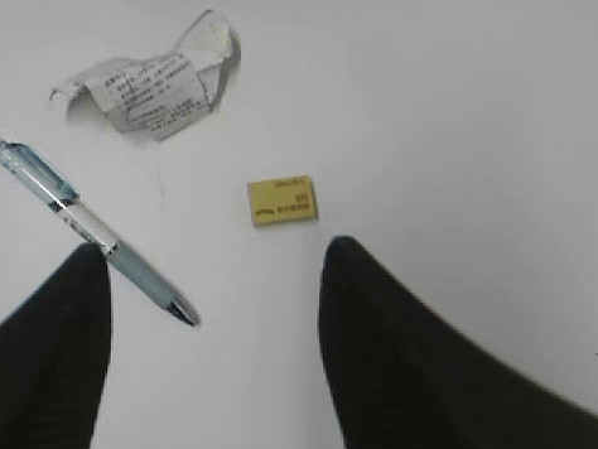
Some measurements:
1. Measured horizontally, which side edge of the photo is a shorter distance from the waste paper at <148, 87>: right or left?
left
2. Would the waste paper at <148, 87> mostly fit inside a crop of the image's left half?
yes
